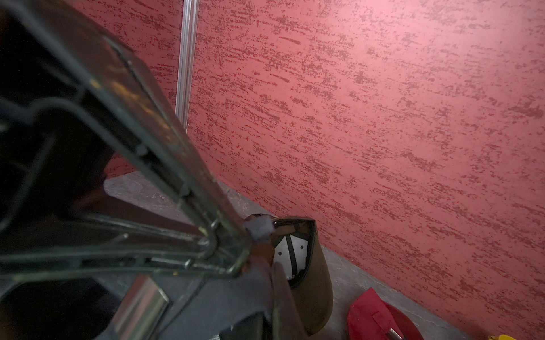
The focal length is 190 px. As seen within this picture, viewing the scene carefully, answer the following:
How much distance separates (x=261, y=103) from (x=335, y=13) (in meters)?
0.270

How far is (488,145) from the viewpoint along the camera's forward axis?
36.5 cm

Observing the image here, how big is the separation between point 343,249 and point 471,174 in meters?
0.336

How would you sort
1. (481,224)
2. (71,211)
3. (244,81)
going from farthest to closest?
(244,81)
(481,224)
(71,211)

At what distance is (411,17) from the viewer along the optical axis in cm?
37.2

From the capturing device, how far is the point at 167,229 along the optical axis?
7.1 centimetres

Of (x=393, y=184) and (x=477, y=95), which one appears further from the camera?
(x=393, y=184)

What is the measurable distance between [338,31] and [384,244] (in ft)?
1.656

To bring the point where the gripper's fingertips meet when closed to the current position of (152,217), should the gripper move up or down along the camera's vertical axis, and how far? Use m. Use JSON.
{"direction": "up", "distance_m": 0.032}

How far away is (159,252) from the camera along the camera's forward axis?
6.0 cm

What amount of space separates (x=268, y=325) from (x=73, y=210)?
0.075m

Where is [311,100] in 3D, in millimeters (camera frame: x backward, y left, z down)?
(-503, -112, -162)

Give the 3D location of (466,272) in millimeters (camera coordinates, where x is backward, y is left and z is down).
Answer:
(-432, -446, 225)

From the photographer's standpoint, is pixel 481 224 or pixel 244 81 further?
pixel 244 81

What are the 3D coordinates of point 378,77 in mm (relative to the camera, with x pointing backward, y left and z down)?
(-421, -241, -183)

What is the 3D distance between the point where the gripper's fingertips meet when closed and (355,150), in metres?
0.451

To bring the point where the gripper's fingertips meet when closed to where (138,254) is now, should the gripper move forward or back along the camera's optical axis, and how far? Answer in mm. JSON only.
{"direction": "back", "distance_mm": 38}

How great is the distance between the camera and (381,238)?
1.651 feet

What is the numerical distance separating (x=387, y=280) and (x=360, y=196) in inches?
9.15

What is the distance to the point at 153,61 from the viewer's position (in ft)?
1.943

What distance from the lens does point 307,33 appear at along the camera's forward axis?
46.9cm

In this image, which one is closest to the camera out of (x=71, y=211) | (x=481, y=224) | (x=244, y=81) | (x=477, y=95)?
(x=71, y=211)

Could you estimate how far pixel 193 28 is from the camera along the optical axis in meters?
0.625

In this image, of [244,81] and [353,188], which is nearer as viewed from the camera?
[353,188]

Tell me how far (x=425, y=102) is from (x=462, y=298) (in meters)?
0.435

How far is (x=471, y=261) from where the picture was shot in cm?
42.2

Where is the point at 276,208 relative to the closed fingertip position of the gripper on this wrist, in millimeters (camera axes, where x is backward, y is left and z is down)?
(-552, -23, 83)
